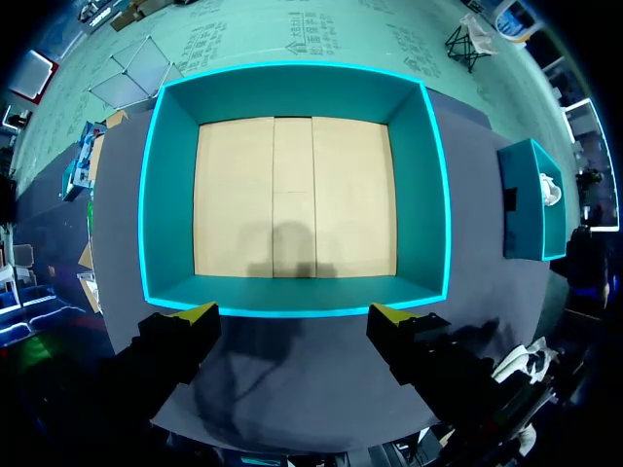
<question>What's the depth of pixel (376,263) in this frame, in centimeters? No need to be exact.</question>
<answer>33 centimeters.</answer>
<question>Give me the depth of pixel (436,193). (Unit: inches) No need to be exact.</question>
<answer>8 inches.</answer>
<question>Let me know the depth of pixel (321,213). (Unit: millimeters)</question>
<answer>327 millimeters.</answer>
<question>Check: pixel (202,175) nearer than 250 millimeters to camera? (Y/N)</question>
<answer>N.</answer>
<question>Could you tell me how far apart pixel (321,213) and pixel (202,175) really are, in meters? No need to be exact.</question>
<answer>0.21 meters.</answer>
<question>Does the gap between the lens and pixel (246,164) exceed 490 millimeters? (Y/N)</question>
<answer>N.</answer>
